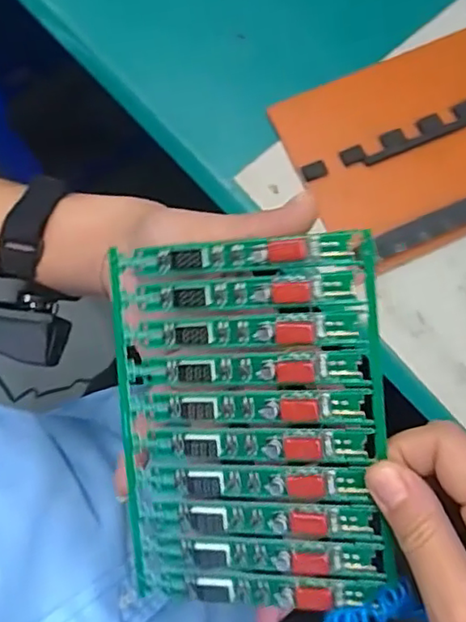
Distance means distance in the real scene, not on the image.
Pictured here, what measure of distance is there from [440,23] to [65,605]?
1.352ft

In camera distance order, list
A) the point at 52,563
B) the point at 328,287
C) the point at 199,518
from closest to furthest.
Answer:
1. the point at 328,287
2. the point at 199,518
3. the point at 52,563

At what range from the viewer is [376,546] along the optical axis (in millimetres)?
257

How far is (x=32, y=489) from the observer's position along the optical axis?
328 mm

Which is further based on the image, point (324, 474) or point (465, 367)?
point (465, 367)

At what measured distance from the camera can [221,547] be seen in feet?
0.909

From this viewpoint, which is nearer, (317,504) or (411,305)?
(317,504)

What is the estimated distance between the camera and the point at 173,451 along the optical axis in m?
0.278

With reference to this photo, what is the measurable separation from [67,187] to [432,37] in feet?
0.862

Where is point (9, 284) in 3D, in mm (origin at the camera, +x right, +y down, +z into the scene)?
(-121, -16, 331)

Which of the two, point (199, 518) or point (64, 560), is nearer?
point (199, 518)

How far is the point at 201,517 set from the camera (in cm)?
27.7

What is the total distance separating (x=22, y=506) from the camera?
31.8cm

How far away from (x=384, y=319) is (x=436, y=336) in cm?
3.2

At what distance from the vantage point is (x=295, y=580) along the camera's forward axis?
10.69 inches

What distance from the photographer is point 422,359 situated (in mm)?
337

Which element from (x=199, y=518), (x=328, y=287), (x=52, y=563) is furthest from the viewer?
(x=52, y=563)

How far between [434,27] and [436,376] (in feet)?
0.779

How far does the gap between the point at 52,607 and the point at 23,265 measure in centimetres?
17.3

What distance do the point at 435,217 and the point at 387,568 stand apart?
0.197 m

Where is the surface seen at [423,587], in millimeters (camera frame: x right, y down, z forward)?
(72, 102, 224)

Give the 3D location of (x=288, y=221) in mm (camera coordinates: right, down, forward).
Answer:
(25, -40, 253)

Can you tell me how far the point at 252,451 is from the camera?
0.872ft
